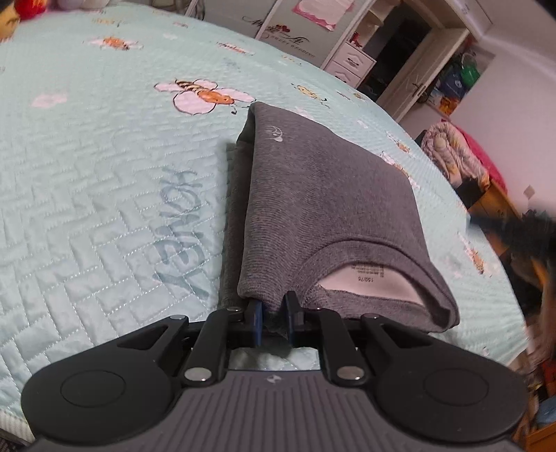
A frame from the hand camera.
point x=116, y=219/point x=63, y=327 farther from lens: point x=116, y=219
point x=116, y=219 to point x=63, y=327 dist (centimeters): 8.7
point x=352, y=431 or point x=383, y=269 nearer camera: point x=352, y=431
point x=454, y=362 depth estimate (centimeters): 5.5
